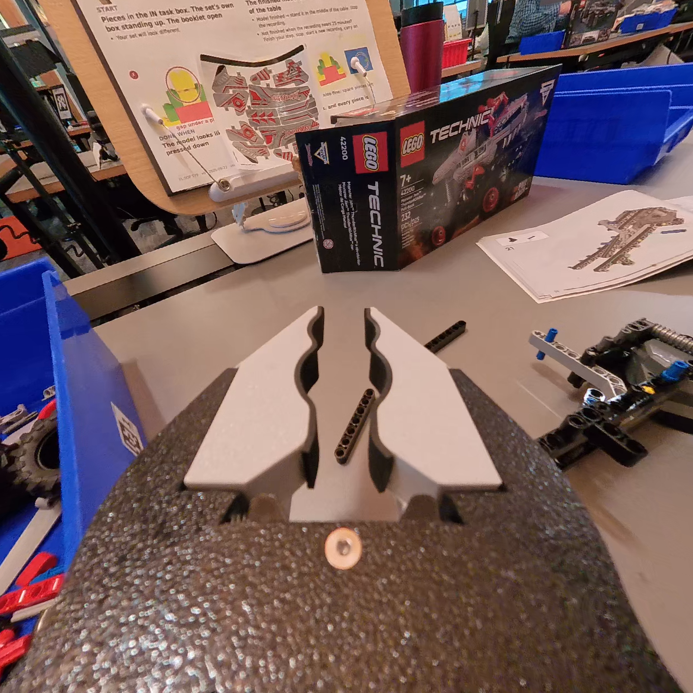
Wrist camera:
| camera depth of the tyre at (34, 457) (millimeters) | 179 |
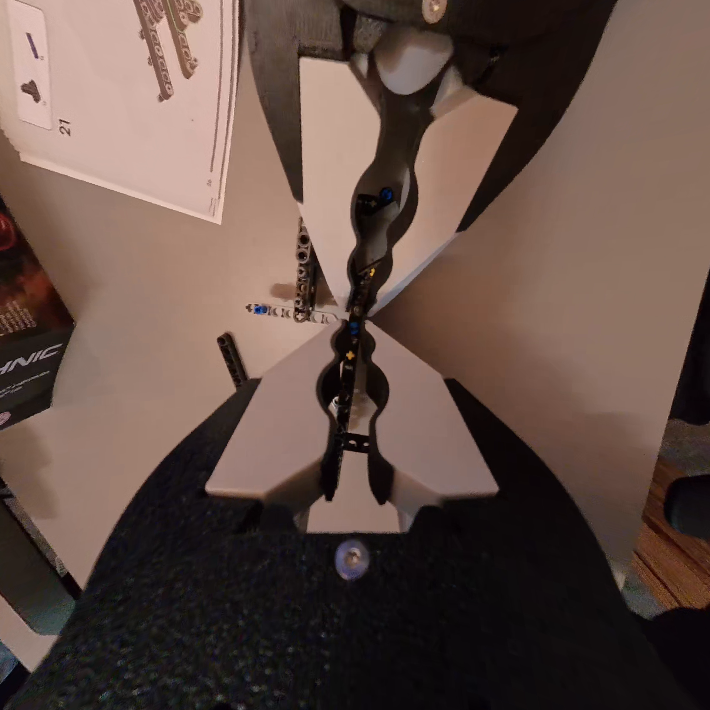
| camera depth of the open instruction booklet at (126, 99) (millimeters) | 168 |
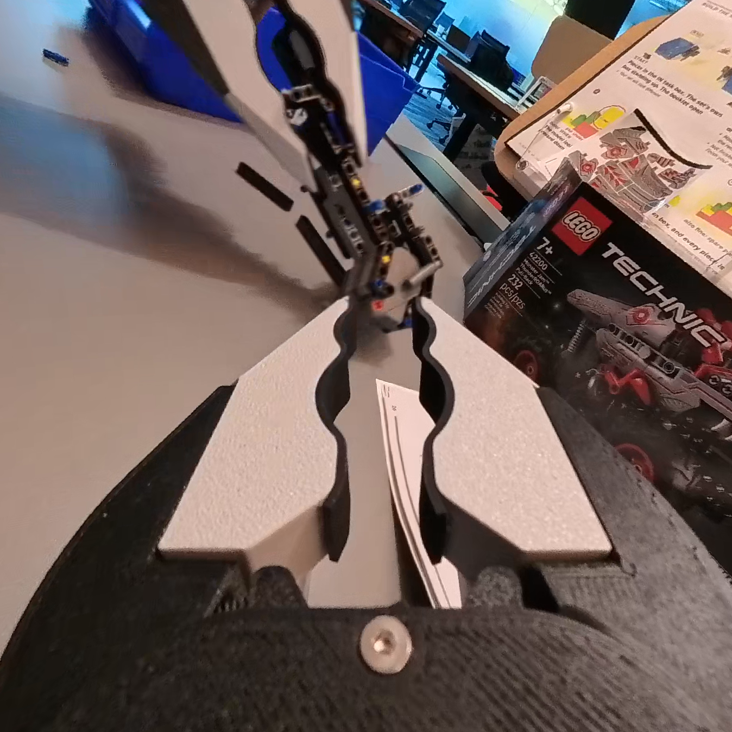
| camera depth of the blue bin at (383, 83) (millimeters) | 457 |
